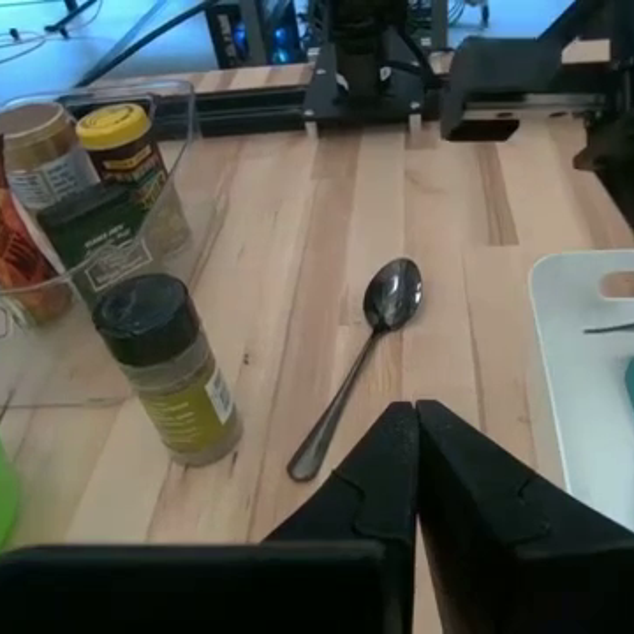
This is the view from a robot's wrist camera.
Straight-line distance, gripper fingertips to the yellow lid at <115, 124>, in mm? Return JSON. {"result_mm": 371}
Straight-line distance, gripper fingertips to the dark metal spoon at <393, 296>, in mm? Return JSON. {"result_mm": 274}
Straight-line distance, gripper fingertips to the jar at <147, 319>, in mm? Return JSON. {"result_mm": 187}
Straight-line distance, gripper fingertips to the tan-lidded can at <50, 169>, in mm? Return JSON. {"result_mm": 400}
